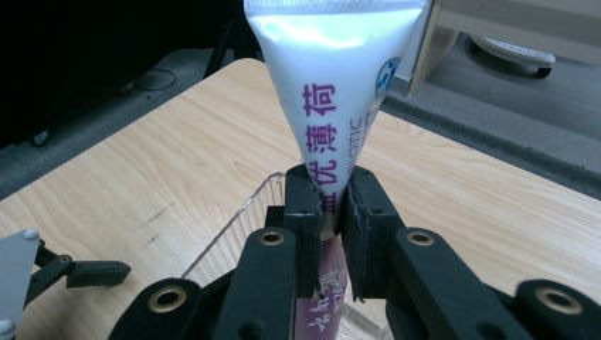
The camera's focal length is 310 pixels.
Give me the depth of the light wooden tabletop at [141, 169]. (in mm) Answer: That's 347 mm.
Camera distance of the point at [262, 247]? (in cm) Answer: 6.7 cm.
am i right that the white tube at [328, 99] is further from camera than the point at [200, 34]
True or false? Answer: False
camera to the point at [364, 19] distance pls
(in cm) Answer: Around 6.5 cm.
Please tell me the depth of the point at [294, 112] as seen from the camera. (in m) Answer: Roughly 0.077 m.
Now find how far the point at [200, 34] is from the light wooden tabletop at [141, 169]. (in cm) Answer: The distance is about 141.3 cm.
